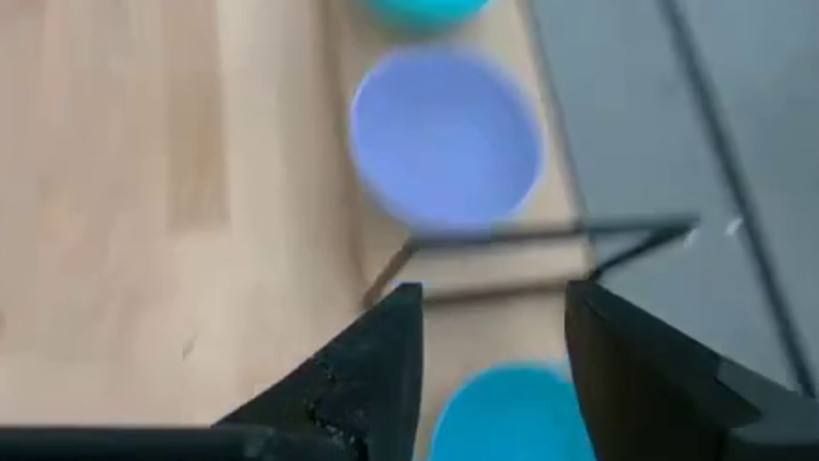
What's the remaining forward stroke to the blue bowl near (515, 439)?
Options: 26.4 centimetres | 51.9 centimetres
26.4 centimetres
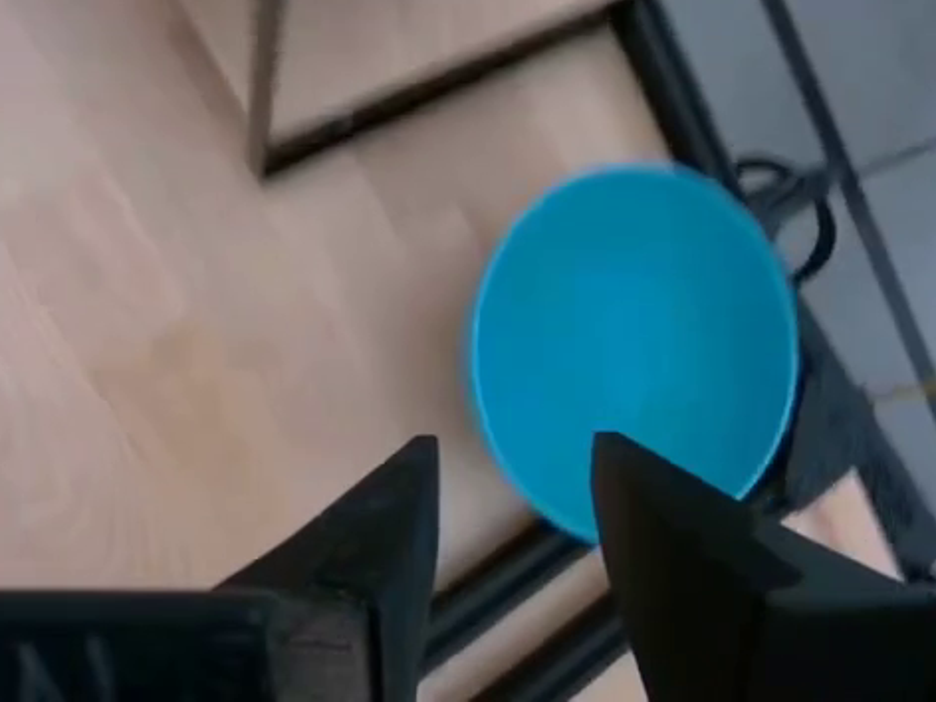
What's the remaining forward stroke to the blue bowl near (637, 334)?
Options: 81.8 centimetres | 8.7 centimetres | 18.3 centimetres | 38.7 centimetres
18.3 centimetres
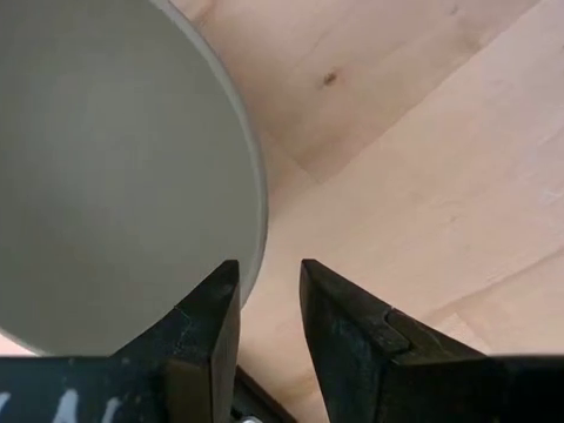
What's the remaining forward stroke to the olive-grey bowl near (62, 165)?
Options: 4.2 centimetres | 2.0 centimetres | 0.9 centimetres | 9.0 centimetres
9.0 centimetres
